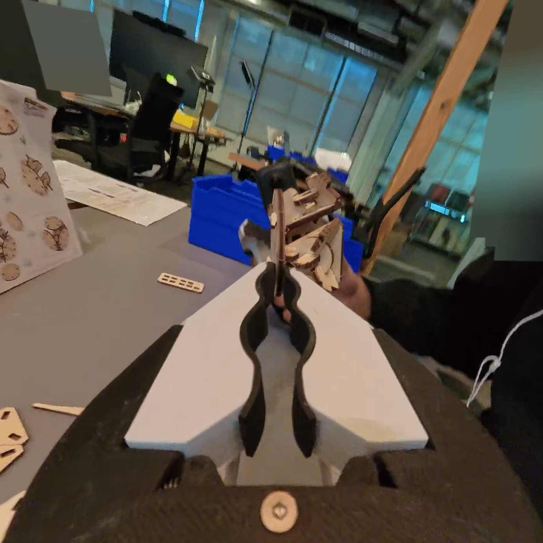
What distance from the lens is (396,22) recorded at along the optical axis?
4515 millimetres

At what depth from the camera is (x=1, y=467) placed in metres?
0.159

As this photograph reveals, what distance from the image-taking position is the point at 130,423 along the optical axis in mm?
66

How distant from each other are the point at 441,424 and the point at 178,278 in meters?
0.377

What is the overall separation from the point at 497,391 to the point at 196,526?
34.3 cm

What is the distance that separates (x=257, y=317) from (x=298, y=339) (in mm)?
17

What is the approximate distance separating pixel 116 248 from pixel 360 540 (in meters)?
0.456

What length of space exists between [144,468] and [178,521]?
0.60 inches

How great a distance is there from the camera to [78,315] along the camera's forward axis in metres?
0.288

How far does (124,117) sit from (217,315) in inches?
112.99

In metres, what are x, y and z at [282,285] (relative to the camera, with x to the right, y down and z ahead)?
(0.005, 0.007, 0.136)

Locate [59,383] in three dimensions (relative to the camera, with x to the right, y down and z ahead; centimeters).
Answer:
(-14.5, 8.0, 21.7)

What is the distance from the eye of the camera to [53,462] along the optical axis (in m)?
0.060

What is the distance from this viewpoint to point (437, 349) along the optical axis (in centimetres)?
41.3

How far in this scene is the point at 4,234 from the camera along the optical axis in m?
0.292

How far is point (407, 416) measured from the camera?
6.6 centimetres

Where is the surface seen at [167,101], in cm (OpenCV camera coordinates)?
(-67.0, -108.2, 220.0)

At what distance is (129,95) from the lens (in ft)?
12.048
